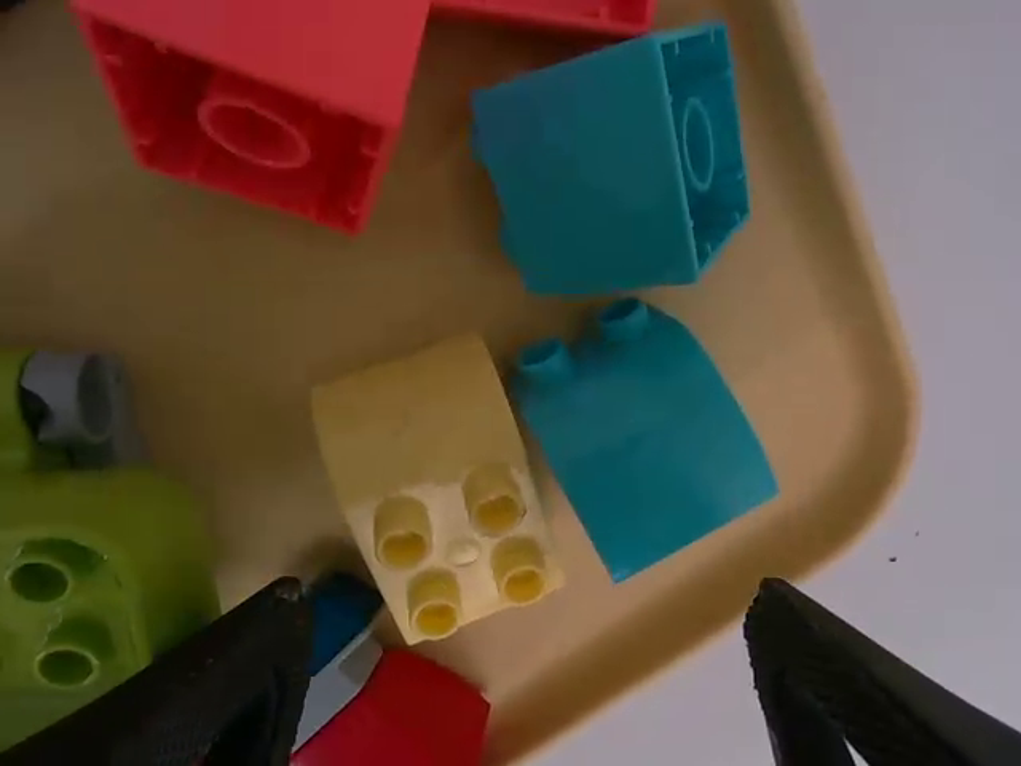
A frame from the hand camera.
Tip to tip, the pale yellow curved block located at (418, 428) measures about 0.050 m.
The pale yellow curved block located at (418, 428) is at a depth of 0.103 m.
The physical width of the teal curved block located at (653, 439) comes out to 0.033 m.
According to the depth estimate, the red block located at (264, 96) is 0.070 m from the camera.
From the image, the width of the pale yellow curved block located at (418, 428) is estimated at 0.031 m.
